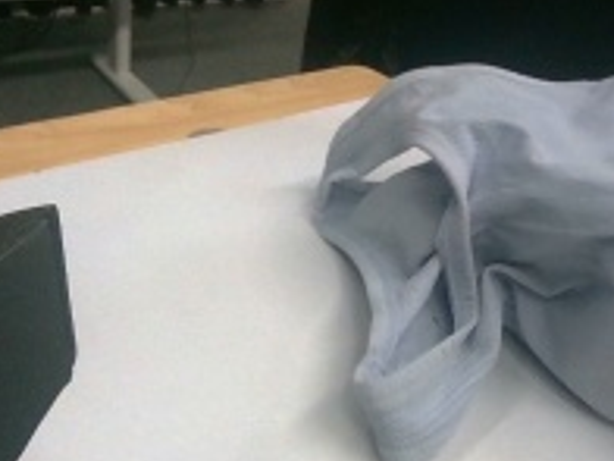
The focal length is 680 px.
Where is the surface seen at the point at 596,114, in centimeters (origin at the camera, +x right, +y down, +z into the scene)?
(16.5, -6.6, 37.7)

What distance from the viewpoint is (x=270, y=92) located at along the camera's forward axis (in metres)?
0.65

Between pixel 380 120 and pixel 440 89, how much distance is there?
0.04 metres

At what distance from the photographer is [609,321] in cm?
32.8

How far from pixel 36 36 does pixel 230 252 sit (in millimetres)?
1972

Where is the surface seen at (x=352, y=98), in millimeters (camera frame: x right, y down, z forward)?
(45, -130, 664)

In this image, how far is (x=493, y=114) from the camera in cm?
36.6

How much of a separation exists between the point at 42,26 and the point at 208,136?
1.89 m

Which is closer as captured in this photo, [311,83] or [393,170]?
[393,170]

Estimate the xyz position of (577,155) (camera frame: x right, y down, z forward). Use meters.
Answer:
(0.142, -0.040, 0.349)

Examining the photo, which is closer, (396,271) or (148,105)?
(396,271)

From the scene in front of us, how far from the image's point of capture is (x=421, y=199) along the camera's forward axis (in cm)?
38.0

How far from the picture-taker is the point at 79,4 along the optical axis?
88.47 inches

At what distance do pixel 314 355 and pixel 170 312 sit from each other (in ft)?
0.26

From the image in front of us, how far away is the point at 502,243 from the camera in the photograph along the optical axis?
36.2 centimetres

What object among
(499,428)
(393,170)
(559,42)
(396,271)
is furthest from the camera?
(559,42)

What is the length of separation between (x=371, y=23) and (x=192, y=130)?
3.393 feet

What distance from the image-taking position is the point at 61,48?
6.764 feet

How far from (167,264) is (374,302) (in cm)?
12.0

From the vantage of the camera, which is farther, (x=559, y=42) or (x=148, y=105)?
(x=559, y=42)

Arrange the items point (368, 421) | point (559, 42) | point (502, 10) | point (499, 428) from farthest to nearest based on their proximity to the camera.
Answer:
1. point (502, 10)
2. point (559, 42)
3. point (499, 428)
4. point (368, 421)

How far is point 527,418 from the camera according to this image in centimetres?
34.3

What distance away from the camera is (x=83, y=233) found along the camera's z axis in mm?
406
